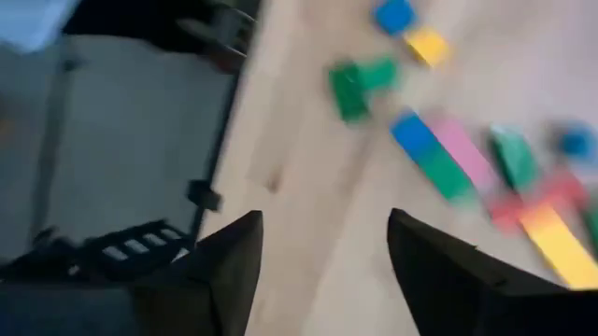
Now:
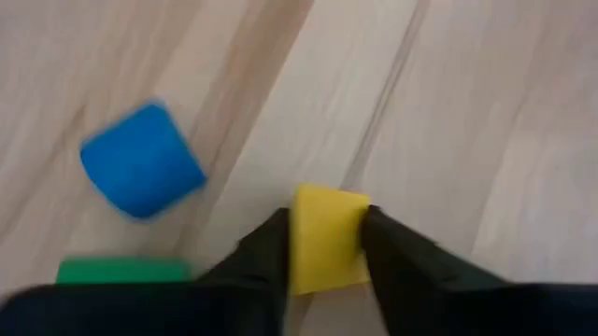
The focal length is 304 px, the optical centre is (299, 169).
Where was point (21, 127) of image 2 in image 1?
[357, 25]
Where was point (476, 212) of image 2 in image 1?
[524, 25]
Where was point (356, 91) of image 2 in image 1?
out of view
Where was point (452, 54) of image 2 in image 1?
out of view
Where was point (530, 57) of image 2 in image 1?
out of view
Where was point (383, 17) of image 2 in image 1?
out of view
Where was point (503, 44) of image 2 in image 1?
out of view
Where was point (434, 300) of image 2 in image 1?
on the gripper
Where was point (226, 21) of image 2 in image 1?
out of view
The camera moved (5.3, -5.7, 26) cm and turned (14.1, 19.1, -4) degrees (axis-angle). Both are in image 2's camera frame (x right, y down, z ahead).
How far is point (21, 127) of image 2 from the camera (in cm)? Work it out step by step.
In image 1: (357, 25)
Lens distortion: small
Corrected for the turn = (357, 25) rotated by (-14.1, -19.1, 4) degrees = (260, 111)
Shift in x = 260 - 21 = 239 px
Pixels from centre = 260 - 299 = -39 px
Depth = (focal length × move right - pixels from centre × move ahead) / shift = (304 × 5.3 - (-39) × 26) / 239 = (1611.2 - (-1014)) / 239 = 2625.2 / 239 = 11.0 cm
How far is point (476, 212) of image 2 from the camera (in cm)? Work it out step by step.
In image 1: (524, 25)
Lens distortion: small
Corrected for the turn = (524, 25) rotated by (-14.1, -19.1, 4) degrees = (390, 133)
Shift in x = 390 - 476 = -86 px
Pixels from centre = 390 - 299 = 91 px
Depth = (focal length × move right - pixels from centre × move ahead) / shift = (304 × 5.3 - 91 × 26) / (-86) = (1611.2 - 2366) / (-86) = -754.8 / (-86) = 8.8 cm
